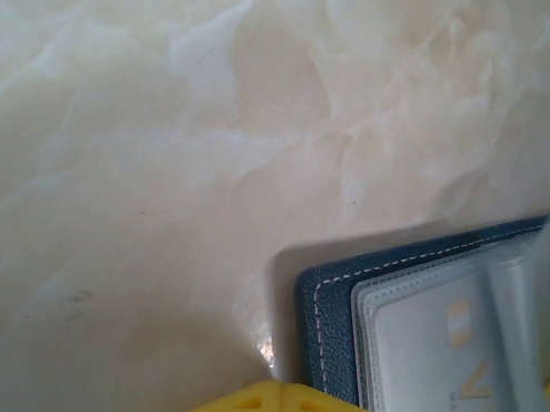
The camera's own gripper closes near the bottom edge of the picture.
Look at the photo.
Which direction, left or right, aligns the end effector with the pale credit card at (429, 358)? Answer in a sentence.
The pale credit card at (429, 358) is positioned to the gripper's right.
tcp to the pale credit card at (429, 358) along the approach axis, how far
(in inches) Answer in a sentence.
In the pointing direction, the distance still to close between the jaws and the pale credit card at (429, 358) is 0.4 inches.
